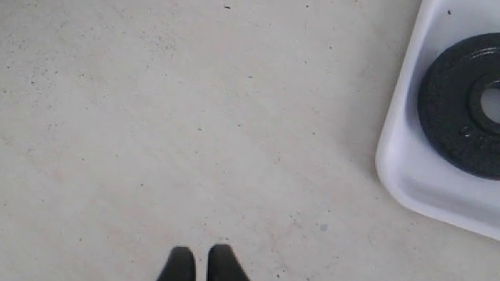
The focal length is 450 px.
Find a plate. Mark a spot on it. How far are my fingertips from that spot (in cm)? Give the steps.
Where the fingertips would meet: pixel (201, 277), depth ~ 12.0 cm
Plate: pixel (463, 102), depth ~ 28.2 cm
Ahead = object depth - fingertip depth = 28.2 - 12.0 = 16.2 cm
Right of the fingertips ~ 16.1 cm
Down from the fingertips ~ -6.5 cm
Distance = sqrt(ahead**2 + right**2 + down**2) = sqrt(16.2**2 + 16.1**2 + (-6.5)**2) = 23.7 cm
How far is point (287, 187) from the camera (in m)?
0.30
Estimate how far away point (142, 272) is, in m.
0.30
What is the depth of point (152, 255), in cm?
29.7
